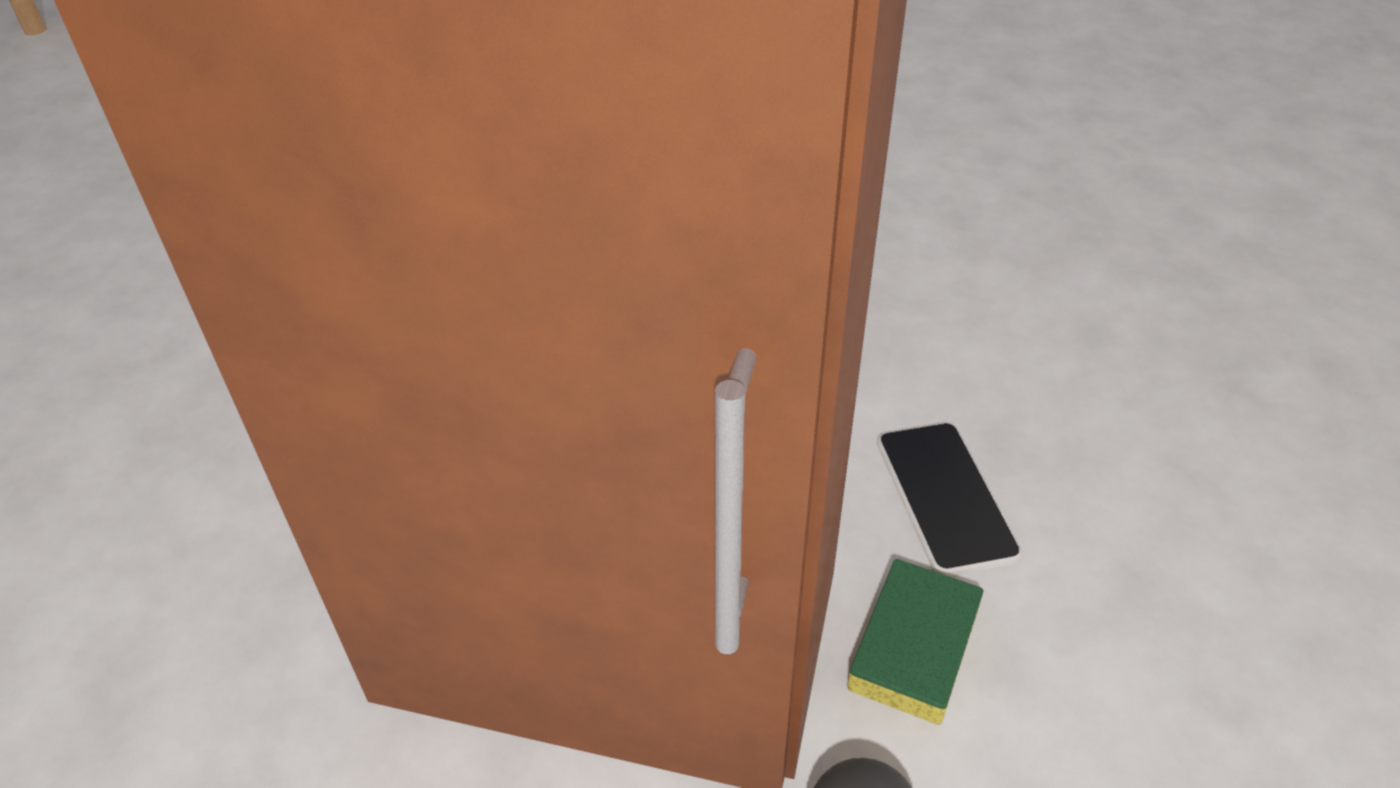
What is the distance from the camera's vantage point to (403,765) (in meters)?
0.695

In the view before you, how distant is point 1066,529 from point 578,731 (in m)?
0.402

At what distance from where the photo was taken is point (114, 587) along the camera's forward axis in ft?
2.616

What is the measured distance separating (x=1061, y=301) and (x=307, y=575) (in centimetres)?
70.7

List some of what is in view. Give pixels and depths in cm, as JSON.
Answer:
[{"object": "sponge", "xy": [915, 641], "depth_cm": 72.6}]

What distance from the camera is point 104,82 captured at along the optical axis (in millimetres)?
403

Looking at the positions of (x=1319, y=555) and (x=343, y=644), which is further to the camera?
(x=1319, y=555)

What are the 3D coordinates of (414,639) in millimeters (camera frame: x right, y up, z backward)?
(-172, -148, -647)

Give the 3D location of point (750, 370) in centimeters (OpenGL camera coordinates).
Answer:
(1.9, 0.9, -41.2)

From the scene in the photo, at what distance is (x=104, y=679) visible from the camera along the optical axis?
74.3 centimetres

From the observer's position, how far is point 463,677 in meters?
0.666

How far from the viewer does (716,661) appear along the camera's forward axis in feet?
1.909

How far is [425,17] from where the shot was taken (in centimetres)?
35.1

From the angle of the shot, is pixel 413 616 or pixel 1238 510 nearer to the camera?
pixel 413 616

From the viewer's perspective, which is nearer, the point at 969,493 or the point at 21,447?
the point at 969,493

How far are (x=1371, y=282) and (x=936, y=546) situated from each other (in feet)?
1.857

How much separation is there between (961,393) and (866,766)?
15.64 inches

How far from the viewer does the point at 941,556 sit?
799mm
